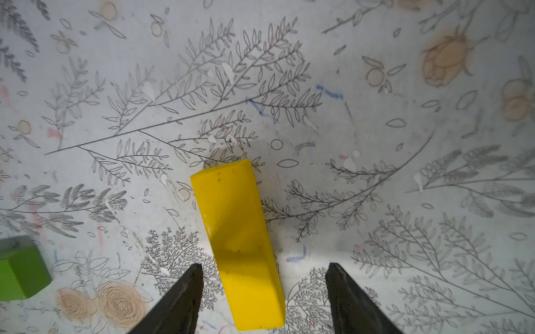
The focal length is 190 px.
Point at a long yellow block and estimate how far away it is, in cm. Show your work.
Location: (225, 189)
Edge pixels: (214, 255), (269, 241)
Size in pixels = sqrt((269 - 214)^2 + (255 - 241)^2) = 57 px
Actual size ≈ 3.0 cm
Depth = focal length * actual size / size in pixels = 190 * 3.0 / 57 = 10.0 cm
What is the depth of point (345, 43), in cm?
8.8
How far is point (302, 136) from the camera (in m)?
0.099
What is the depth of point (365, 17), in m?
0.085
